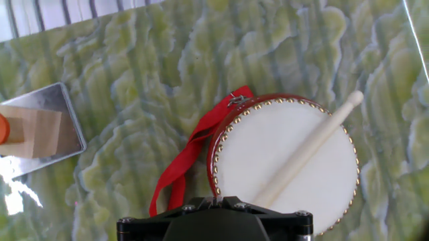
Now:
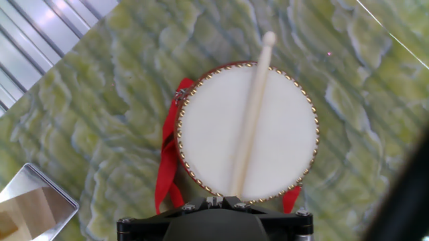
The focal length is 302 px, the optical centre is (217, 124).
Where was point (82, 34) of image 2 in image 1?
out of view
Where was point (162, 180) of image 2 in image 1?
[174, 169]
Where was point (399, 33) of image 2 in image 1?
out of view
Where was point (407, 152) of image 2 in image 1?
out of view
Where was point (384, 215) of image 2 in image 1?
out of view
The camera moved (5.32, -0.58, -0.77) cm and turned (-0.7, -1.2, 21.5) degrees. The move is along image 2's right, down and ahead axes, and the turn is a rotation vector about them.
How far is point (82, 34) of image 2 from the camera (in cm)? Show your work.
Same point in image 1: out of view, so can't triangulate
Depth ≈ 45.0 cm
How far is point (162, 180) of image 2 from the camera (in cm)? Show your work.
Same point in image 1: (174, 169)
Lens distortion: small
Without the rotation = (174, 169) rotated by (0.7, 1.2, -21.5) degrees = (199, 177)
Parallax in x = 199 - 162 = 37 px
Pixels from centre = 199 - 217 = -18 px
Depth = (focal length * move right - pixels from centre * move ahead) / parallax = (302 * 5.32 - (-18) * (-0.77)) / 37 = (1606.64 - 13.86) / 37 = 1592.78 / 37 = 43.0 cm
